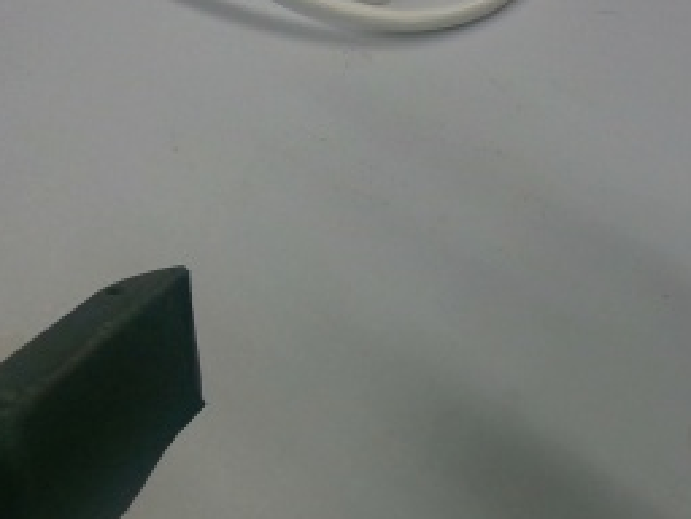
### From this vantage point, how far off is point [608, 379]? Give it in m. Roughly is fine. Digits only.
0.15

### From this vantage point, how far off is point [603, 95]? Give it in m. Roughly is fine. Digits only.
0.18

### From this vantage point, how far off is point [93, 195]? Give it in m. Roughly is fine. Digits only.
0.19

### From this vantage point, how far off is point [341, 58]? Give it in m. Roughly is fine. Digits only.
0.20

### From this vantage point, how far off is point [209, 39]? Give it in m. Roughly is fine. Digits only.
0.21

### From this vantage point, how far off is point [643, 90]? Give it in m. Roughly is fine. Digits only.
0.18

